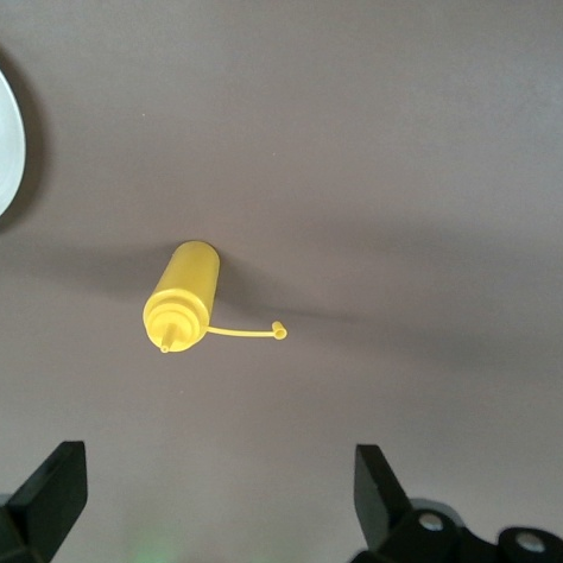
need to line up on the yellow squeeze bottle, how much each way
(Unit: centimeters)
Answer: left by 4.0, up by 2.9
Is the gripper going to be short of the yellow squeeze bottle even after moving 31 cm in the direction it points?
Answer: no
